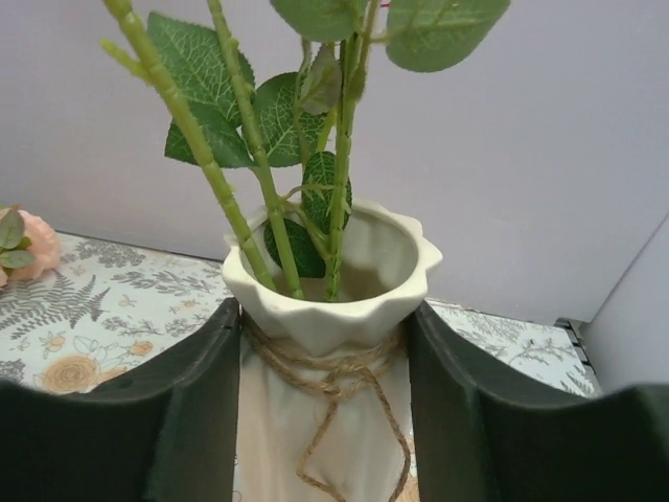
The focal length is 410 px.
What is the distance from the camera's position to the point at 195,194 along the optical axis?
475 mm

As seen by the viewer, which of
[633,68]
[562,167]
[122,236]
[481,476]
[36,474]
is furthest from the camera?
[122,236]

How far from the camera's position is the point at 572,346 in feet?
1.589

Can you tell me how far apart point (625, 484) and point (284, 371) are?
97mm

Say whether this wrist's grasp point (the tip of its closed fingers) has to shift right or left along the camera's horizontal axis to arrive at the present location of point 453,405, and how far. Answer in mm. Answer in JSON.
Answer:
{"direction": "right", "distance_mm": 26}

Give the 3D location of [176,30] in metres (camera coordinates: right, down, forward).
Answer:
(-0.042, -0.060, 0.109)

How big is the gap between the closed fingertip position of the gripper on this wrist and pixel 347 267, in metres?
0.019

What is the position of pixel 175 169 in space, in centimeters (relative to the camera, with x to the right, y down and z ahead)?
(-18.0, -9.6, 46.0)

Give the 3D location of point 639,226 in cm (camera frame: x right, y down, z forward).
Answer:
(33.6, -3.2, 44.8)

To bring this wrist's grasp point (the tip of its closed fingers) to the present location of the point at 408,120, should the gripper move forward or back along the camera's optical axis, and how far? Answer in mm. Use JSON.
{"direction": "forward", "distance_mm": 265}

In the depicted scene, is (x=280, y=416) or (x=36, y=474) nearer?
(x=36, y=474)

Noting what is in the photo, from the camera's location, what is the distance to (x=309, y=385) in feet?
0.411

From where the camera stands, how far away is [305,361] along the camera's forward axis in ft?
0.402

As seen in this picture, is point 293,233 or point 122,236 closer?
point 293,233

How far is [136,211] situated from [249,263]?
1.396 ft

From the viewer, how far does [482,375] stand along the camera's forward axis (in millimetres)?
80

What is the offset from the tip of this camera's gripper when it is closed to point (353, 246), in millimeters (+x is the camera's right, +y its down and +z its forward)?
(9, -23, 7)

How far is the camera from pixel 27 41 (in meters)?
0.396

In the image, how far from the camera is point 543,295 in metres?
0.513

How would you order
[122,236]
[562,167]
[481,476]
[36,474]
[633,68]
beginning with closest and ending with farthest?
[36,474] → [481,476] → [633,68] → [562,167] → [122,236]

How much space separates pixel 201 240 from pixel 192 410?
1.492ft

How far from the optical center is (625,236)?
1.499ft

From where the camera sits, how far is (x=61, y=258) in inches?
17.81

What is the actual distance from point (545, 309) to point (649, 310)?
0.365ft

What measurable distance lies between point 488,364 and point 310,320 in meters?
0.047

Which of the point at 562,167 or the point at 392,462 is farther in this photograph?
the point at 562,167

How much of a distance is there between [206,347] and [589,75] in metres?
0.426
